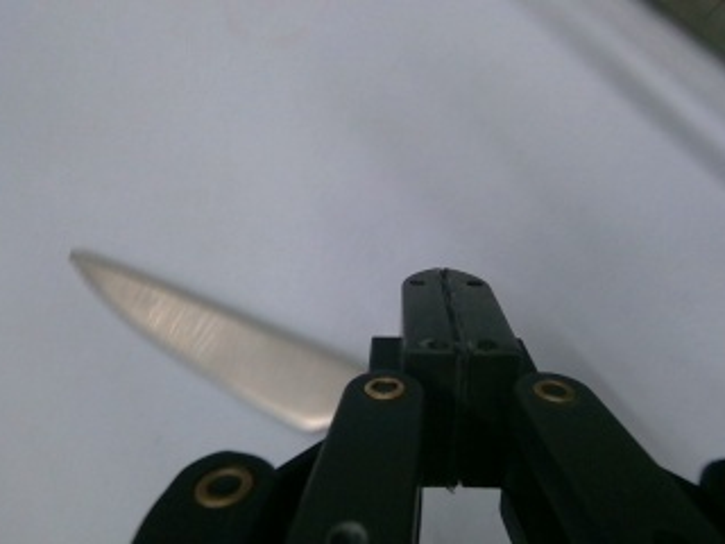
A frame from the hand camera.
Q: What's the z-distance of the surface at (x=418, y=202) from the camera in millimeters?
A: About 154 mm from the camera.
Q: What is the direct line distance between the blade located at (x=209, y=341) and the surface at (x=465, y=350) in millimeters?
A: I'd say 98 mm.
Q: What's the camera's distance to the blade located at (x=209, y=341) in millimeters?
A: I'd estimate 150 mm.
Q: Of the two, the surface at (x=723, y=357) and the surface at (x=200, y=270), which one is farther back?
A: I think the surface at (x=200, y=270).
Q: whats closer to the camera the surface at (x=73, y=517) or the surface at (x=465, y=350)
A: The surface at (x=465, y=350), it seems.
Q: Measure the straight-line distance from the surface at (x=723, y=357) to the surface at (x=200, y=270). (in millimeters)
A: They're about 154 mm apart.
